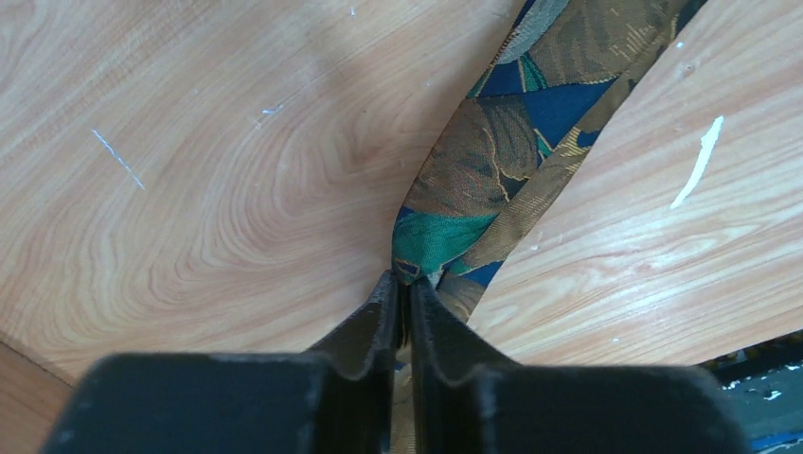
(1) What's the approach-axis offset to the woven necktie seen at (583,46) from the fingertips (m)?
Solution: 0.032
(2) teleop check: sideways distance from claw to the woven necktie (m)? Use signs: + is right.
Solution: 0.050
